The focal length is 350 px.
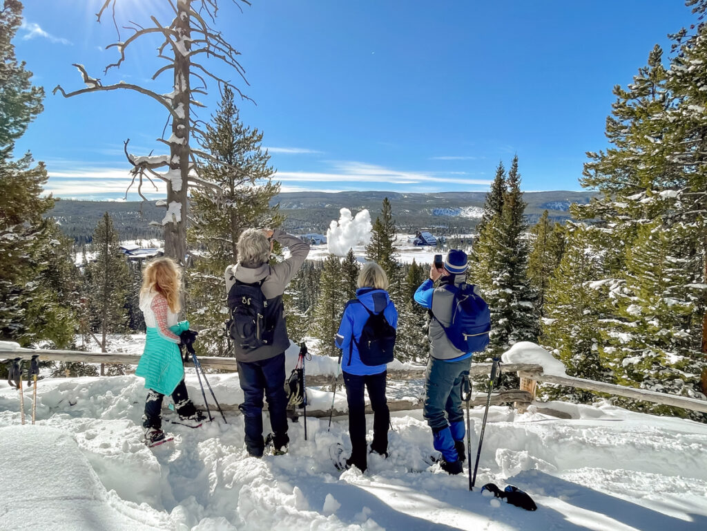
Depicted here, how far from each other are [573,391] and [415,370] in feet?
35.5

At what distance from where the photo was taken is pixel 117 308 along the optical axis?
29469 mm

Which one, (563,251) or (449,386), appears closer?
(449,386)

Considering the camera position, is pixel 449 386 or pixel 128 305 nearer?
pixel 449 386

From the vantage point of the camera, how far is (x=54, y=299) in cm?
1873

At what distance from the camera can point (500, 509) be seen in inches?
120

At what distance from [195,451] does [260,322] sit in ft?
6.16

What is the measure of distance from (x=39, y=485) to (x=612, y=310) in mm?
16925

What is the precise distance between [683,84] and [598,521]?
12.4 metres

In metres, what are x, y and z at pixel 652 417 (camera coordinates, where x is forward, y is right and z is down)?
(5.59, 4.81, 2.44)

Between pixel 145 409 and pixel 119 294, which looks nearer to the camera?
pixel 145 409

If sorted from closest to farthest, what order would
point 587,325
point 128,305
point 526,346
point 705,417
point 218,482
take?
1. point 218,482
2. point 526,346
3. point 705,417
4. point 587,325
5. point 128,305

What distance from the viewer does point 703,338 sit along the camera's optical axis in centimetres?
993

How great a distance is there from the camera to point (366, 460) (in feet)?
13.1

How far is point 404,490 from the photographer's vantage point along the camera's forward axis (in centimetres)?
345

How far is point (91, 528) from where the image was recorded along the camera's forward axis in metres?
2.06

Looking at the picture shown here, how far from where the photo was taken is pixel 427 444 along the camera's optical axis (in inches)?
179

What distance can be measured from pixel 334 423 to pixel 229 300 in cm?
247

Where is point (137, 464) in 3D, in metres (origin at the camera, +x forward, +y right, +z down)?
(3.33, -2.07, 1.91)

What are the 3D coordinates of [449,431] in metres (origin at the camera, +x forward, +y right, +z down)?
(3.92, 1.08, 1.87)

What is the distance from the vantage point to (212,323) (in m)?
14.1

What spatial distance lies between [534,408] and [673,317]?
827 centimetres

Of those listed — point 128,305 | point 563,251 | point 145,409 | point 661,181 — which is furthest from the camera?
point 128,305
